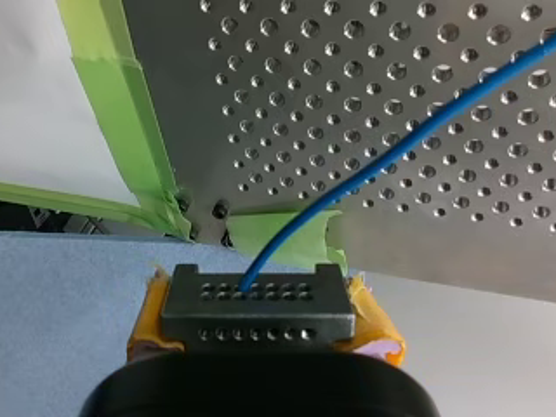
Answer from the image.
I'm wondering how far the surface at x=506, y=56 is from the surface at x=18, y=280. Use a full sentence.
The estimated distance from the surface at x=506, y=56 to the surface at x=18, y=280 is 41.4 centimeters.
I'm wondering how far the surface at x=252, y=73 is from the surface at x=143, y=233. Use a full sentence.
The estimated distance from the surface at x=252, y=73 to the surface at x=143, y=233 is 20.5 centimeters.
I'm wondering how far the surface at x=320, y=112 is from the surface at x=211, y=169. Use a full sentence.
The estimated distance from the surface at x=320, y=112 to the surface at x=211, y=169 is 9.1 centimeters.
Tell me the distance from the camera to the surface at x=143, y=233. Use a full sentence.
The surface at x=143, y=233 is at a depth of 42.8 centimeters.
Tell me how far into the scene the surface at x=211, y=169 sits, measured from the camera. Use a full sentence.
In this image, the depth of the surface at x=211, y=169 is roughly 33.7 centimeters.
